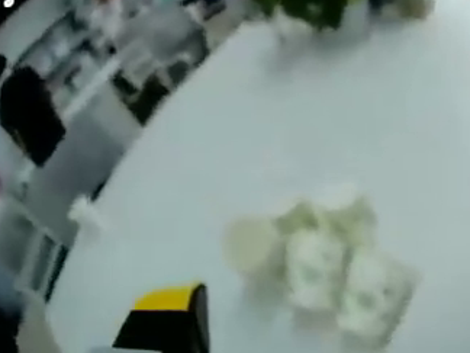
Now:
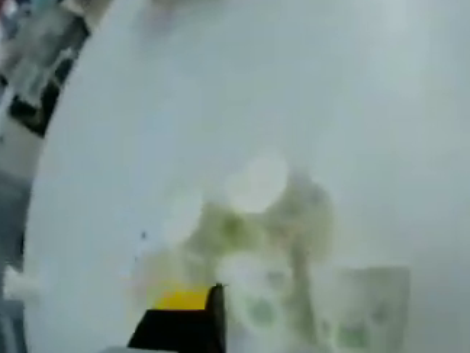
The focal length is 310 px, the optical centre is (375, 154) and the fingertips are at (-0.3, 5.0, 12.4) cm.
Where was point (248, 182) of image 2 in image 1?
[326, 194]
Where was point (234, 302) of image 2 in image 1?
[291, 266]
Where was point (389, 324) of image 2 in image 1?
[392, 300]
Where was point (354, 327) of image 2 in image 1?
[370, 295]
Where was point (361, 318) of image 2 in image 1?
[376, 291]
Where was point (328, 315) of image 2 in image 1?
[356, 285]
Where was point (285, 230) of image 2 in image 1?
[344, 230]
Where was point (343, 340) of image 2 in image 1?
[359, 303]
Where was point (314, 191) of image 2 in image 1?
[368, 211]
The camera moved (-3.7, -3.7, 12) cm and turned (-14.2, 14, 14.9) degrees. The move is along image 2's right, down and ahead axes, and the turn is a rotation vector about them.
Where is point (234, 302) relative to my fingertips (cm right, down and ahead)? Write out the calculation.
Match in image 1: (291, 266)
Lens distortion: too large to triangulate
Depth ≈ 19.1 cm
Right of the camera ≈ -10.3 cm
Down from the camera ≈ 10.9 cm
From the fingertips = (right, down, depth) − fingertips = (-10.3, 10.9, 19.1) − (-0.3, 5.0, 12.4) = (-10.0, 5.9, 6.7) cm
Between the fingers? no
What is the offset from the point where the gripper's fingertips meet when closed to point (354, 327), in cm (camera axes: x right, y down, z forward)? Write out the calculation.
Match in image 1: (370, 295)
Lens distortion: noticeable, but triangulation still works here
With the camera's turn undone = (370, 295) rotated by (14.2, -14, -14.9) degrees = (322, 219)
Parallax in y = 219 − 327 = -108 px
Pixels from centre = 219 − 154 = 65 px
Depth = (focal length × move down − pixels from centre × move ahead) / parallax = (310 × (-3.7) − 65 × 12) / (-108) = (-1147 − 780) / (-108) = -1927 / (-108) = 17.8 cm
Right of the camera ≈ -1.3 cm
Down from the camera ≈ 11.2 cm
From the fingertips = (right, down, depth) − fingertips = (-1.3, 11.2, 17.8) − (-0.3, 5.0, 12.4) = (-1.0, 6.2, 5.4) cm
Between the fingers? no
